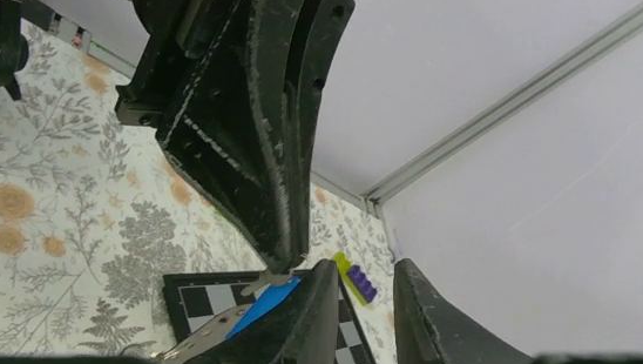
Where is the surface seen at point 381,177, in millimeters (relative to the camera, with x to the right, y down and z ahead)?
(133, -8, 1096)

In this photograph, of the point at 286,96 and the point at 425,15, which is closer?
the point at 286,96

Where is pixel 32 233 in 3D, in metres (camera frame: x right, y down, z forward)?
(-0.268, 0.048, 0.494)

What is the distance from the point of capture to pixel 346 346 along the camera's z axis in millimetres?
702

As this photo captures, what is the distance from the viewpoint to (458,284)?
892 millimetres

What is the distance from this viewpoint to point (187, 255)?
61.5 centimetres

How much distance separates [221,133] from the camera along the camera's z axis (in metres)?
0.23

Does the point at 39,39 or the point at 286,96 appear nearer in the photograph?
the point at 286,96

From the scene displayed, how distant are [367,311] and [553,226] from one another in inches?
13.36

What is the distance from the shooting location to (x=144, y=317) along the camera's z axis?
20.75 inches

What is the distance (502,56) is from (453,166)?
0.772 feet

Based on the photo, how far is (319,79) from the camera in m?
0.23

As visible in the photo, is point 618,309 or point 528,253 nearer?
point 618,309

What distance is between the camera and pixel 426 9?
2.630 ft

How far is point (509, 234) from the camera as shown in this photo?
0.86 meters

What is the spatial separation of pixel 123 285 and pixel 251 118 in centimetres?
37.6

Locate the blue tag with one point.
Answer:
(264, 303)

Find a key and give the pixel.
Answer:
(200, 336)

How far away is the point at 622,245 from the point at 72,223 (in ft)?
2.38
